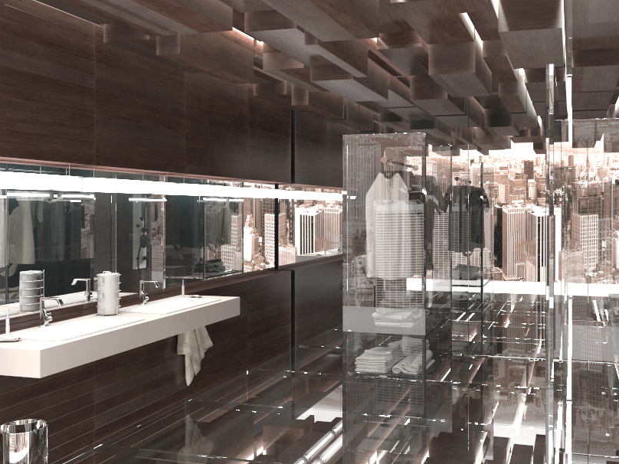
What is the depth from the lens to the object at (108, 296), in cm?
417.7
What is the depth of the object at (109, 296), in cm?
418.4
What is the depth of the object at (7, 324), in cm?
350.4
